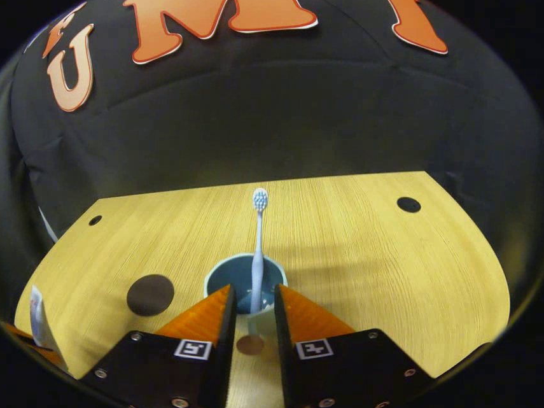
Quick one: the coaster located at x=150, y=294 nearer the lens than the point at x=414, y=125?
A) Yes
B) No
A) Yes

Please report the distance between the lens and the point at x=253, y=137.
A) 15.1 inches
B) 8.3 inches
A) 15.1 inches

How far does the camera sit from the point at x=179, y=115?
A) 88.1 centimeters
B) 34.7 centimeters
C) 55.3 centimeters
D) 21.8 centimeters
B) 34.7 centimeters

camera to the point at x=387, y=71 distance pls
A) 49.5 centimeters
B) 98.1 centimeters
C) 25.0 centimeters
C) 25.0 centimeters

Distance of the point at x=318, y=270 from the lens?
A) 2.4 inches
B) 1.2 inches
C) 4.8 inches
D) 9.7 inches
D) 9.7 inches

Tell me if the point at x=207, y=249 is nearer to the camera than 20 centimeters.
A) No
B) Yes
A) No

